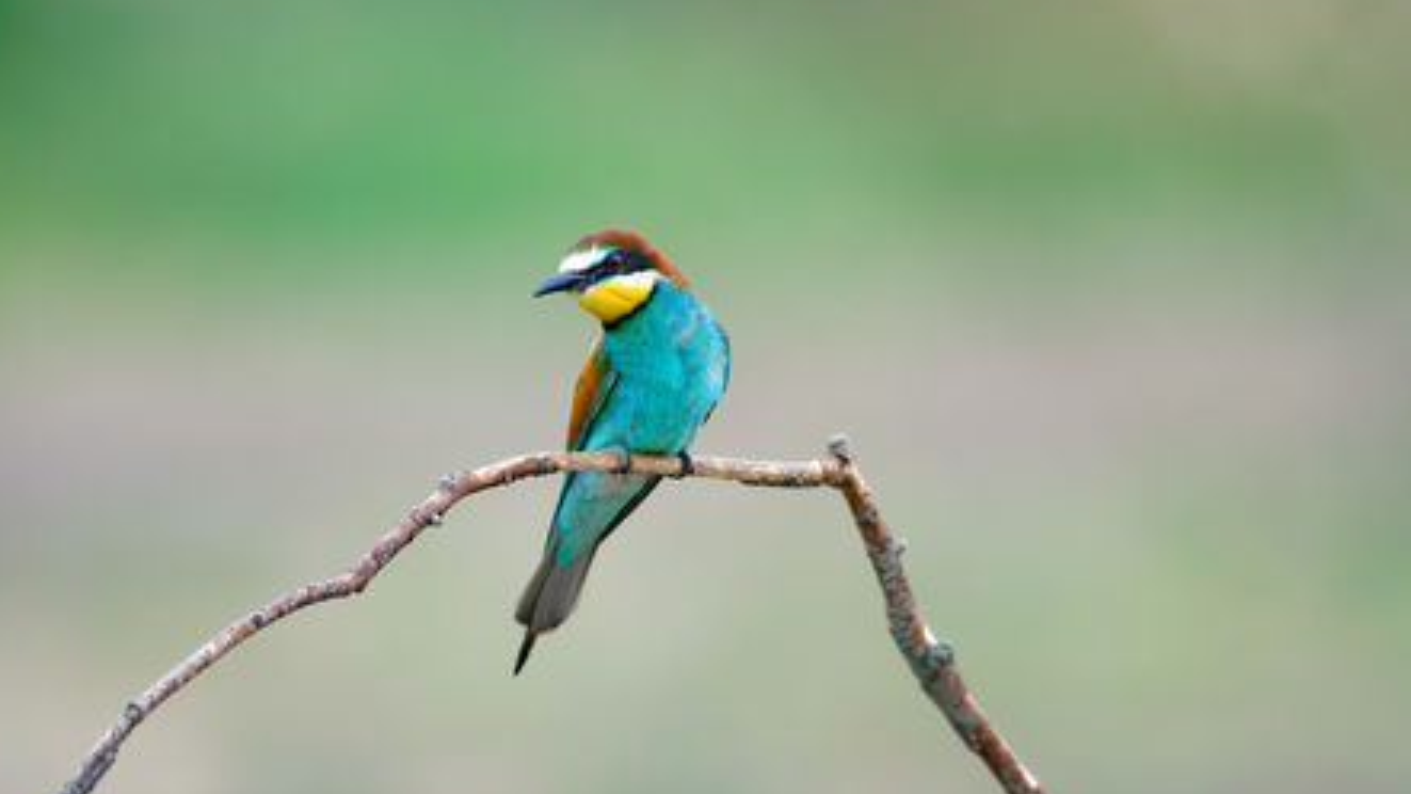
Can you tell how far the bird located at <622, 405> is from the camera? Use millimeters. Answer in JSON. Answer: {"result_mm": 1293}
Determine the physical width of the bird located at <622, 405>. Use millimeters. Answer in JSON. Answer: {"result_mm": 67}
